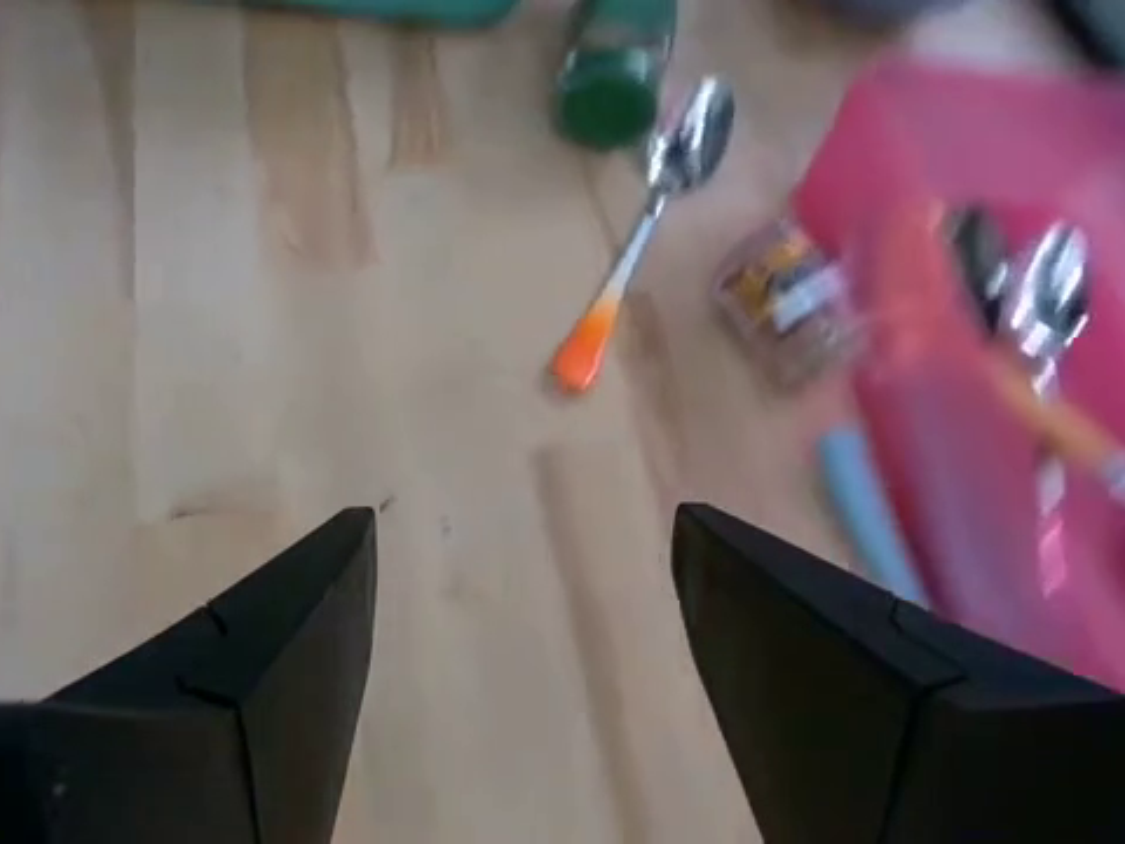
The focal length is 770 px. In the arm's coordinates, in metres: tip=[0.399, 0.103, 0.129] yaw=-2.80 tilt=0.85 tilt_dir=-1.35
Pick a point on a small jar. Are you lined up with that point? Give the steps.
Small jar: at (605, 104)
Where the gripper would land if lowered vertically: (445, 691)
Error right in the picture ≈ 0.062 m
Error up in the picture ≈ 0.232 m
Picture right, in the arm's axes = (cos(yaw), sin(yaw)) = (cos(-2.80), sin(-2.80)) = (-0.942, -0.335)
Picture up, in the arm's axes = (-sin(yaw), cos(yaw)) = (0.335, -0.942)
Move = error right · picture right + error up · picture up = 0.062 · (-0.942, -0.335) + 0.232 · (0.335, -0.942) = (0.019, -0.239) m
Target = tip + move = (0.399, 0.103) + (0.019, -0.239) = (0.418, -0.136) m
Distance to move = √(0.019² + (-0.239)²) = 0.240 m
Lined up (within 0.02 m)? 0.240 ≥ 0.02, so no
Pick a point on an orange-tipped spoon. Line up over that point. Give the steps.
Orange-tipped spoon: at (685, 151)
Where the gripper would land if lowered vertically: (445, 691)
Error right in the picture ≈ 0.101 m
Error up in the picture ≈ 0.225 m
Picture right, in the arm's axes = (cos(yaw), sin(yaw)) = (cos(-2.80), sin(-2.80)) = (-0.942, -0.335)
Picture up, in the arm's axes = (-sin(yaw), cos(yaw)) = (0.335, -0.942)
Move = error right · picture right + error up · picture up = 0.101 · (-0.942, -0.335) + 0.225 · (0.335, -0.942) = (-0.020, -0.246) m
Target = tip + move = (0.399, 0.103) + (-0.020, -0.246) = (0.379, -0.143) m
Distance to move = √((-0.020)² + (-0.246)²) = 0.247 m
Lined up before the move (within 0.02 m)? 0.247 ≥ 0.02, so no
